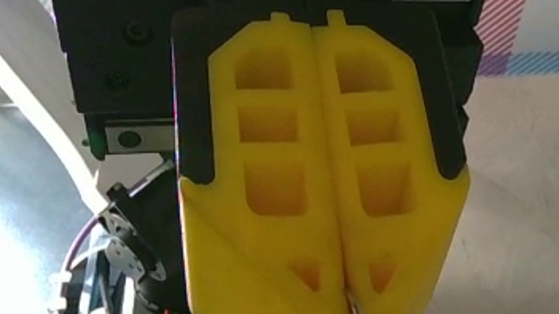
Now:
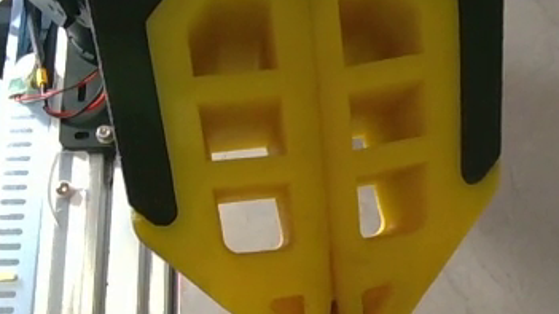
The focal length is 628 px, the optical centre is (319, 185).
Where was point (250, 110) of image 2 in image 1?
moved
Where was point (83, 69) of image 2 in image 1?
out of view
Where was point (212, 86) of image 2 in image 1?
moved
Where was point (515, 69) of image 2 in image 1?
[537, 294]
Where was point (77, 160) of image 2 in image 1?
out of view
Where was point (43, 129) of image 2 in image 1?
out of view
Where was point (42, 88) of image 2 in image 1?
out of view
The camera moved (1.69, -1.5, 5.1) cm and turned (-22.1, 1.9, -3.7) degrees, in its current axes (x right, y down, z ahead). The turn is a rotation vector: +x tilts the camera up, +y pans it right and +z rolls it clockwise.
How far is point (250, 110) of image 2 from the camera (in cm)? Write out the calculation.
In image 1: it moved, so can't triangulate
Depth ~ 8.1 cm
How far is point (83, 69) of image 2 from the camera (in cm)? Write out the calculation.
In image 1: out of view, so can't triangulate
Depth ~ 46.9 cm
